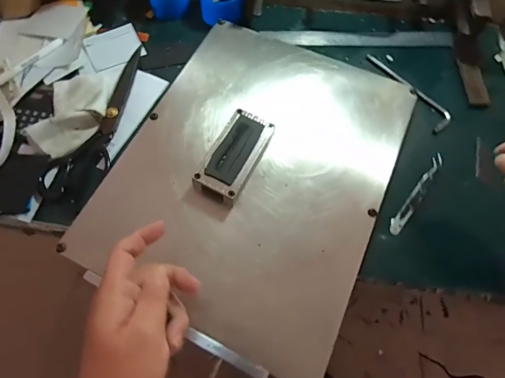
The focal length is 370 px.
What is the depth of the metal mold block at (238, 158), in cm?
42.6
